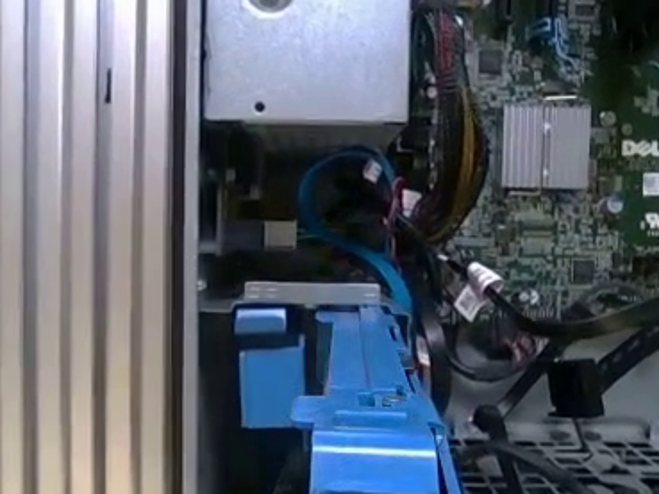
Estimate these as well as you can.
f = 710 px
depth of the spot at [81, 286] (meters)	0.380
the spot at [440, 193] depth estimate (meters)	0.301
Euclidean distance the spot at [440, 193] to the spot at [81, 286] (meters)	0.203
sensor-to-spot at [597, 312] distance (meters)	0.370
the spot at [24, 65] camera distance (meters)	0.376
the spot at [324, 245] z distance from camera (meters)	0.289
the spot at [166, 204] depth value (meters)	0.381
